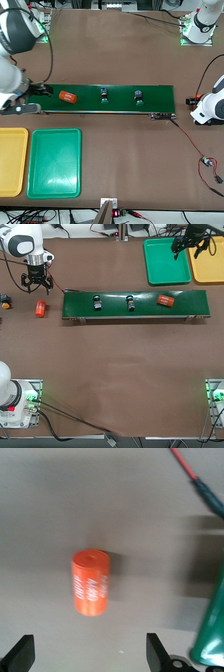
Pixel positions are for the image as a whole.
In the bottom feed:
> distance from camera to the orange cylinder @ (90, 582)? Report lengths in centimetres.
23.0
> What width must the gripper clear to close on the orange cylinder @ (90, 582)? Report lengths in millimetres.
46
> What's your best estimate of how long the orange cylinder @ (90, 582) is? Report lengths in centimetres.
9.1
